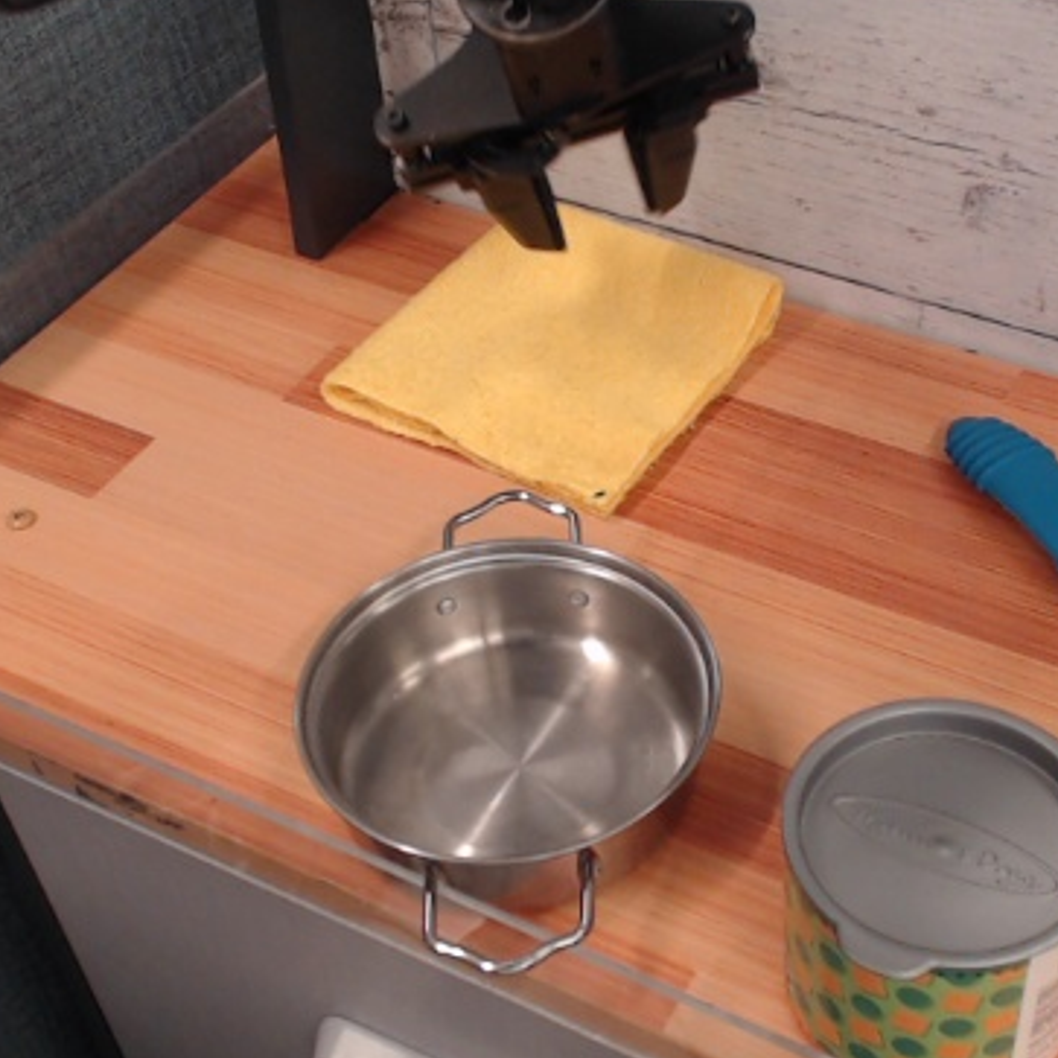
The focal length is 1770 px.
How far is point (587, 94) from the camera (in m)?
0.461
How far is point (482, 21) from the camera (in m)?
0.421
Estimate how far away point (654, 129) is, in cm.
48.1
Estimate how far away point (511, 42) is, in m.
0.422
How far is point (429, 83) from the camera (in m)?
0.470
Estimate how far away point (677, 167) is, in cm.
50.3
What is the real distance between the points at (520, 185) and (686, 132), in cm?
4.8
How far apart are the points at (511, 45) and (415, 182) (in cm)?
7.4
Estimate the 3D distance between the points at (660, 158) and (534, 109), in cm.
4.8
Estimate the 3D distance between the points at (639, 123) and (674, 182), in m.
0.029
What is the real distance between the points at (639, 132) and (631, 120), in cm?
0.7
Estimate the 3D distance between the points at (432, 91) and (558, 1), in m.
0.065
